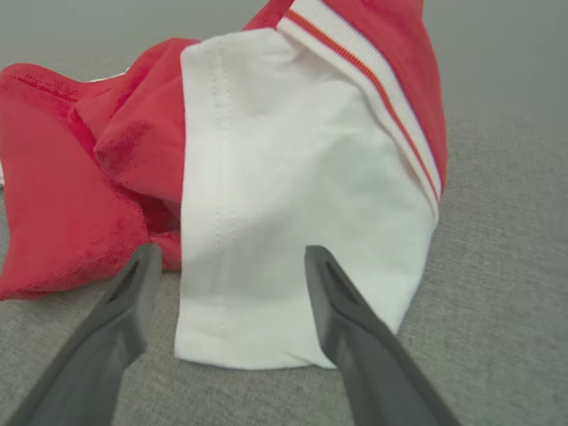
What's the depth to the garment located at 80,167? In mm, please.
It's about 155mm away.
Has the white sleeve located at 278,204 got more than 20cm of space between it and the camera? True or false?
false
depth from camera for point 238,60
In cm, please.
13.8cm, roughly.
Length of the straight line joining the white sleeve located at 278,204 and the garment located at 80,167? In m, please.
About 0.097m.
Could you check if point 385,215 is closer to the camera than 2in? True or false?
false
